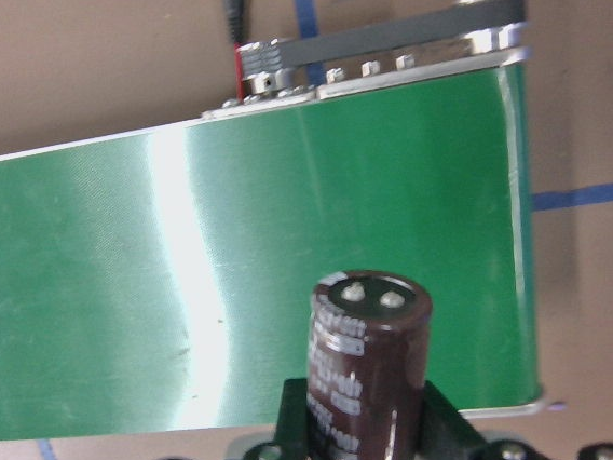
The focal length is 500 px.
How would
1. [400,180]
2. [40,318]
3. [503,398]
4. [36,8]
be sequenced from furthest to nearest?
[36,8]
[40,318]
[503,398]
[400,180]

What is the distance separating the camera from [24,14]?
0.908ft

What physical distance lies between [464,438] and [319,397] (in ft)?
0.119

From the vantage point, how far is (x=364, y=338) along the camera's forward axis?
0.117 metres

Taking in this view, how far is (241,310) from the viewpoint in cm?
22.9

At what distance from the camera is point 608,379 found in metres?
0.285

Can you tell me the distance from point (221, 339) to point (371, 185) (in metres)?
0.102

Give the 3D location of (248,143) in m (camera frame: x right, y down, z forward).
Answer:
(-0.023, -0.035, 0.203)

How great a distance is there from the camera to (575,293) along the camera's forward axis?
27.2 centimetres

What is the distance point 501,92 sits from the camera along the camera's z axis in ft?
0.593

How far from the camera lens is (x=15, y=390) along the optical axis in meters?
0.268

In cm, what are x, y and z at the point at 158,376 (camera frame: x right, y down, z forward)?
(-7.2, 7.2, 24.8)

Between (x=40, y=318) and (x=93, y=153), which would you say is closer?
(x=93, y=153)

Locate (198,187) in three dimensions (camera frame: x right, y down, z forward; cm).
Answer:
(-4.6, -1.8, 21.3)

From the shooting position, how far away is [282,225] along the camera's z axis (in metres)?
0.213

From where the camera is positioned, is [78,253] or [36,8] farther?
[36,8]

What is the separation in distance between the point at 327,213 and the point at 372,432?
0.101m

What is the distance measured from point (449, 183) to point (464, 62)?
0.046m

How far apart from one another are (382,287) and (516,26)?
114 millimetres

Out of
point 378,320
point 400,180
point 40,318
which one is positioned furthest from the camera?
point 40,318

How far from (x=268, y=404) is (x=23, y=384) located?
0.131 meters

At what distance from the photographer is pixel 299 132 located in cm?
19.8

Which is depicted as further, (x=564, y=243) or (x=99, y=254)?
(x=564, y=243)
